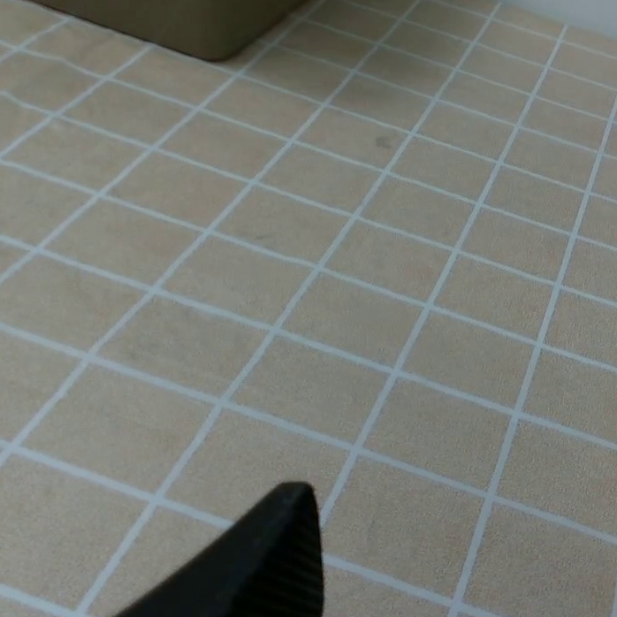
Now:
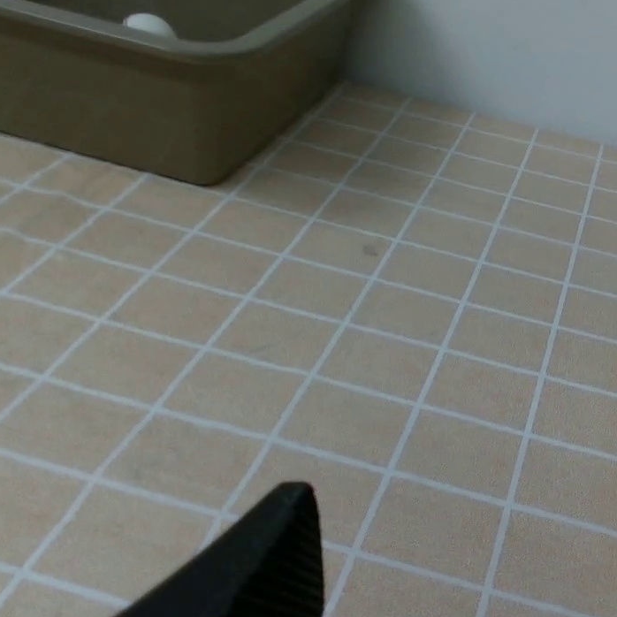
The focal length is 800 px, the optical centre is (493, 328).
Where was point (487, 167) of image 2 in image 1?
[511, 63]
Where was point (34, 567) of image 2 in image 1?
[23, 442]
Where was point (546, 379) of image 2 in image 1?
[562, 289]
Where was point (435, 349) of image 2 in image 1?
[448, 250]
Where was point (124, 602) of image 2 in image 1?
[117, 484]
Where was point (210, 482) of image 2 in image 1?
[210, 369]
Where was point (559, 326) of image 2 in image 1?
[578, 236]
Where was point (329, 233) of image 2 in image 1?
[341, 121]
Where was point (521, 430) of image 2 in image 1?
[534, 340]
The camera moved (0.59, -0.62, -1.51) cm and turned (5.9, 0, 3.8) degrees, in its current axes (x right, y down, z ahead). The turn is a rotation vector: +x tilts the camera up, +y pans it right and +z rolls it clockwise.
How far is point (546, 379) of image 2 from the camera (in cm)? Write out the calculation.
Same point in image 1: (562, 289)
Lens distortion: small
Without the rotation = (562, 289) rotated by (-5.9, 0, -3.8) degrees = (562, 367)
Disparity in x = 562 - 546 = 16 px
Pixels from centre = 562 - 493 = 69 px
Depth = (focal length · move right - pixels from centre · move ahead) / disparity = (800 · 0.59 - 69 · (-1.51)) / 16 = (472 - (-104.19)) / 16 = 576.19 / 16 = 36.0 cm
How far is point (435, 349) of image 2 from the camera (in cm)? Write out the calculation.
Same point in image 1: (448, 250)
Lens distortion: small
Without the rotation = (448, 250) rotated by (-5.9, 0, -3.8) degrees = (446, 336)
Disparity in y = 336 - 349 = -13 px
Pixels from centre = 336 - 328 = 8 px
Depth = (focal length · move down - pixels from centre · move ahead) / disparity = (800 · (-0.62) - 8 · (-1.51)) / (-13) = (-496 - (-12.08)) / (-13) = -483.92 / (-13) = 37.2 cm
